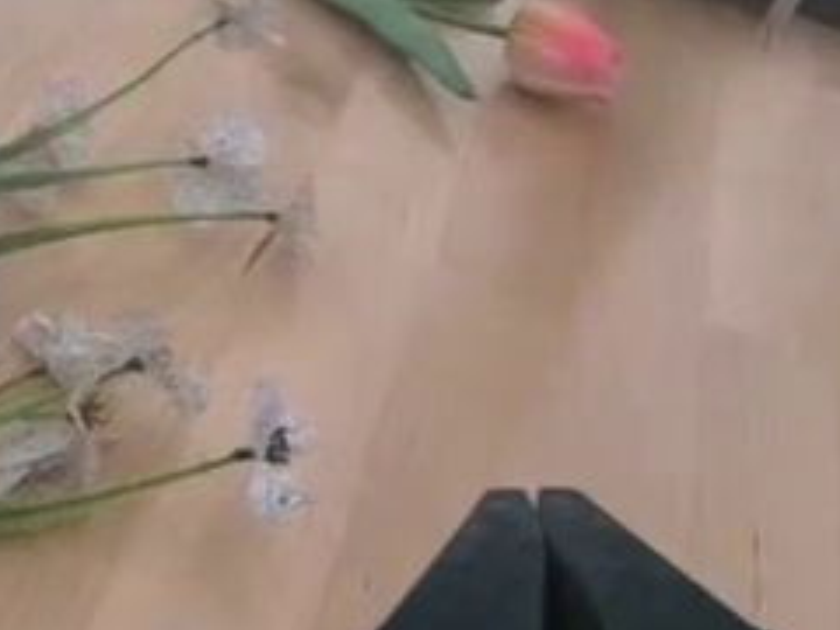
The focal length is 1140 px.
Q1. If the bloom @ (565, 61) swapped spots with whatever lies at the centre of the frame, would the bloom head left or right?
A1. left

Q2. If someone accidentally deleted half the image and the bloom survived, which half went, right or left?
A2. left

